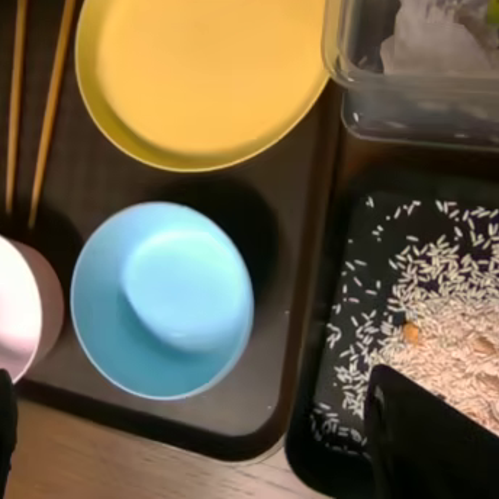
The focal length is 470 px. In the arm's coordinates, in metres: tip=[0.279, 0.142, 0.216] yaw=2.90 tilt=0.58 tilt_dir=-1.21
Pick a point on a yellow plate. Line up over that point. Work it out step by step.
Yellow plate: pixel (203, 76)
Spot straight below the gripper: (301, 304)
Offset right in the image ≈ -0.066 m
Offset up in the image ≈ 0.156 m
Image right, in the arm's axes = (cos(yaw), sin(yaw)) = (cos(2.90), sin(2.90)) = (-0.971, 0.239)
Image up, in the arm's axes = (-sin(yaw), cos(yaw)) = (-0.239, -0.971)
Move = offset right · image right + offset up · image up = -0.066 · (-0.971, 0.239) + 0.156 · (-0.239, -0.971) = (0.027, -0.167) m
New position = tip + move = (0.279, 0.142) + (0.027, -0.167) = (0.306, -0.025) m
Distance to move = √(0.027² + (-0.167)²) = 0.169 m
Lined up before the move (within 0.02 m)? 0.169 ≥ 0.02, so no
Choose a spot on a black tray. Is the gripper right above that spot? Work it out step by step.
Black tray: pixel (264, 196)
Spot straight below the gripper: (301, 304)
Offset right in the image ≈ -0.025 m
Offset up in the image ≈ 0.070 m
Image right, in the arm's axes = (cos(yaw), sin(yaw)) = (cos(2.90), sin(2.90)) = (-0.971, 0.239)
Image up, in the arm's axes = (-sin(yaw), cos(yaw)) = (-0.239, -0.971)
Move = offset right · image right + offset up · image up = -0.025 · (-0.971, 0.239) + 0.070 · (-0.239, -0.971) = (0.008, -0.074) m
New position = tip + move = (0.279, 0.142) + (0.008, -0.074) = (0.287, 0.068) m
Distance to move = √(0.008² + (-0.074)²) = 0.074 m
Lined up (within 0.02 m)? 0.074 ≥ 0.02, so no
